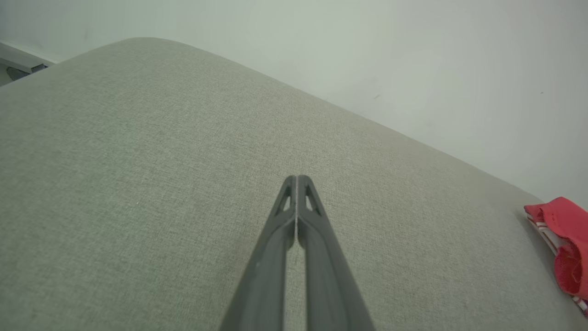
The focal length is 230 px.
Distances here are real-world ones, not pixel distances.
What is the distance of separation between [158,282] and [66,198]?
0.09 metres

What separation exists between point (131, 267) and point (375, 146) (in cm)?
31.1

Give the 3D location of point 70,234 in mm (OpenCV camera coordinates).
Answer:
(-140, 47, 136)

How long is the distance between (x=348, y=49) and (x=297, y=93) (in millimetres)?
228

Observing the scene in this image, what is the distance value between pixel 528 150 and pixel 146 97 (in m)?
0.94

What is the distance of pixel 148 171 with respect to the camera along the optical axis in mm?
180

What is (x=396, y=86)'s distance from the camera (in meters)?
0.56

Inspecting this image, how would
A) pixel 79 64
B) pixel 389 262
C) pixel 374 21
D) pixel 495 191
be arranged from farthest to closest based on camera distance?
1. pixel 374 21
2. pixel 495 191
3. pixel 79 64
4. pixel 389 262

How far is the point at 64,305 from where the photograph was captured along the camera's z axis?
0.380 feet

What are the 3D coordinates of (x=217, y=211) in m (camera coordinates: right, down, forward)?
(-0.058, 0.041, 0.175)

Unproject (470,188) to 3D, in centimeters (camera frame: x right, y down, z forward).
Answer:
(29.7, 4.7, 36.1)

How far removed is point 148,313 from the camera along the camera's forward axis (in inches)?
4.94

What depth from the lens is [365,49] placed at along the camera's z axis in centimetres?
51.6

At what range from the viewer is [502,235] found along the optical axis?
0.948ft

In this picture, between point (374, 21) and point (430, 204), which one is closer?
point (430, 204)

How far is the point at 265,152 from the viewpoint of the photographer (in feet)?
0.78

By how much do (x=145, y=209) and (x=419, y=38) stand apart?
0.60 m

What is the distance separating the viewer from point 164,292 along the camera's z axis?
0.13m

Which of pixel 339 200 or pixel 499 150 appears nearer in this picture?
pixel 339 200

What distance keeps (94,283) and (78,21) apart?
733mm

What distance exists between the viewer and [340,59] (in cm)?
53.5

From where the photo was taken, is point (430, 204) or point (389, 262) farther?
point (430, 204)

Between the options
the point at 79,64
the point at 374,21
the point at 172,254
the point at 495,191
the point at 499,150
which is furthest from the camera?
the point at 499,150
